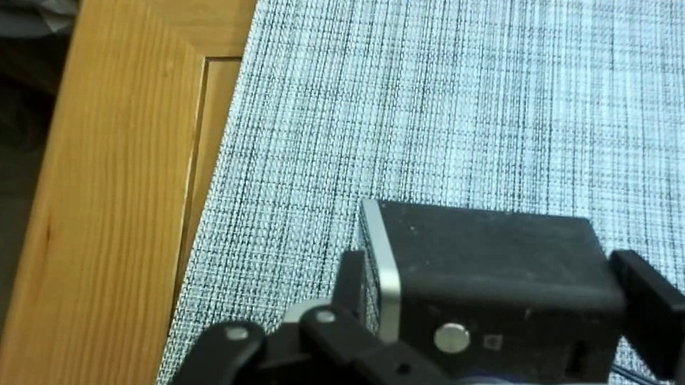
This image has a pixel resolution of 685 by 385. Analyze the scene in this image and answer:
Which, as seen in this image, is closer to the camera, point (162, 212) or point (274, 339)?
point (274, 339)

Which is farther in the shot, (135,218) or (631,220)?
(135,218)

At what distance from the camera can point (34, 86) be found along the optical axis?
36.59 inches

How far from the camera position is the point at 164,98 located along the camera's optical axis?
0.292 metres

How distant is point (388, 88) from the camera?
280mm

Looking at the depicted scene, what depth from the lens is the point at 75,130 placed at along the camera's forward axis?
289 mm

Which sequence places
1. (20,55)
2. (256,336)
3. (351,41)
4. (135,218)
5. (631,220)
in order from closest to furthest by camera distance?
(256,336) < (631,220) < (135,218) < (351,41) < (20,55)

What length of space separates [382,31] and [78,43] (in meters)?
0.169

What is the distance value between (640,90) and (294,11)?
0.194 metres

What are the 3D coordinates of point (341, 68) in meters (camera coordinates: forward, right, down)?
(0.287, 0.000, -0.067)

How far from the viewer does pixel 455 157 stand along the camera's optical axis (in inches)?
10.37

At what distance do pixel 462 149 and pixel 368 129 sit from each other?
0.050 m

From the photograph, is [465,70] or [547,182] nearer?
[547,182]

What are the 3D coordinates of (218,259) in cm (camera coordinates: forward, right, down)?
(25.7, -5.9, 3.2)

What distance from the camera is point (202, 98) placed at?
0.291 metres

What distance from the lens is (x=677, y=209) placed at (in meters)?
0.245

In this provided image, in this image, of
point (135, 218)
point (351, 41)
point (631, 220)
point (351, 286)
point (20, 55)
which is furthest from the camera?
point (20, 55)

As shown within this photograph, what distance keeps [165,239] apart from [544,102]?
0.675ft

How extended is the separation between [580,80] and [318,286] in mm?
176

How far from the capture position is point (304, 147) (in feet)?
0.898

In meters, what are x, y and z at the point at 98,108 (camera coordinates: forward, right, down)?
(0.292, -0.129, -0.044)

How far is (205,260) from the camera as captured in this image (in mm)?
257

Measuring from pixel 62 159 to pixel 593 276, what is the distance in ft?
0.854
